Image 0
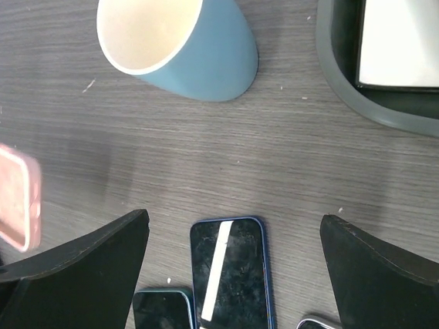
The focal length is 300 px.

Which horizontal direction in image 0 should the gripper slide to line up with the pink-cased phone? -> Left.
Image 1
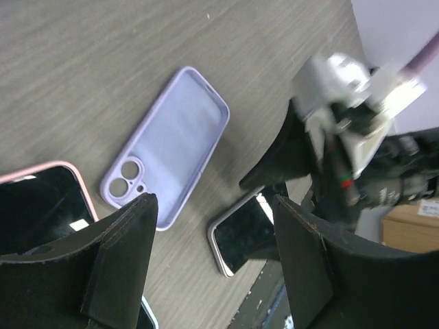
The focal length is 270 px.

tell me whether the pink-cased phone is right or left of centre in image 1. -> Left.
